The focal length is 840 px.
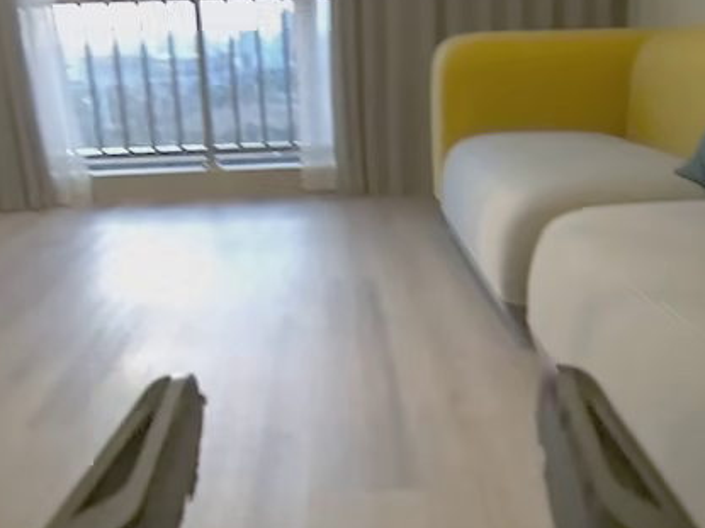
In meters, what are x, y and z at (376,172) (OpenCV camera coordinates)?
(0.108, -0.404, 3.743)

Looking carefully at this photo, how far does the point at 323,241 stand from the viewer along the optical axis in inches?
112.44

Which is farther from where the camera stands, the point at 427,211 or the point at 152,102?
the point at 152,102

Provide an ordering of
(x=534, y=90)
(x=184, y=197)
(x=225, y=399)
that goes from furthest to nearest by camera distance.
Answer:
1. (x=184, y=197)
2. (x=534, y=90)
3. (x=225, y=399)

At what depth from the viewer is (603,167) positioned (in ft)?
6.328

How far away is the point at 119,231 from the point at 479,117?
1.399 meters

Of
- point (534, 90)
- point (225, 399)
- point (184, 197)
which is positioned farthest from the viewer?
point (184, 197)

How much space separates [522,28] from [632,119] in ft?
3.623

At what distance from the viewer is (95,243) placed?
9.766ft

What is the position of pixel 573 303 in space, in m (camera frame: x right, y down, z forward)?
(0.360, 0.065, 1.368)

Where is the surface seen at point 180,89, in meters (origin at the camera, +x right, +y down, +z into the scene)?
(-0.758, -0.773, 3.739)

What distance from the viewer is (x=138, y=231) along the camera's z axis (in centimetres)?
316.6

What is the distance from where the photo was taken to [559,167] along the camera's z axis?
1.981 metres

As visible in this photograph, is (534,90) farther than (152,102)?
No

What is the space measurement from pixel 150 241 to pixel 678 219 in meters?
2.025

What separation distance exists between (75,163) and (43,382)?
2.055 meters

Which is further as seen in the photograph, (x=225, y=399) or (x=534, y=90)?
(x=534, y=90)

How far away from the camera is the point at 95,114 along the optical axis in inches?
147.33

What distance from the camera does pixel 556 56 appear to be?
108.21 inches

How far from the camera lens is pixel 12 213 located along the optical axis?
359.0 centimetres

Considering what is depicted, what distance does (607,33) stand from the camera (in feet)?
8.913

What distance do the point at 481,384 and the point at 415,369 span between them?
0.500ft

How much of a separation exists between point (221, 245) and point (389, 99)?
1.187 meters
